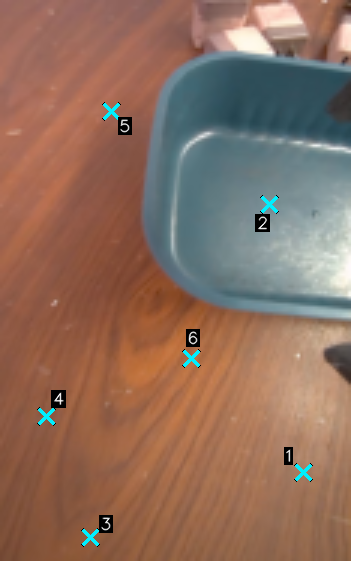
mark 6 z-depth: 20 cm
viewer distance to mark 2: 22 cm
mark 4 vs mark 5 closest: mark 4
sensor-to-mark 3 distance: 18 cm
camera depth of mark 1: 19 cm
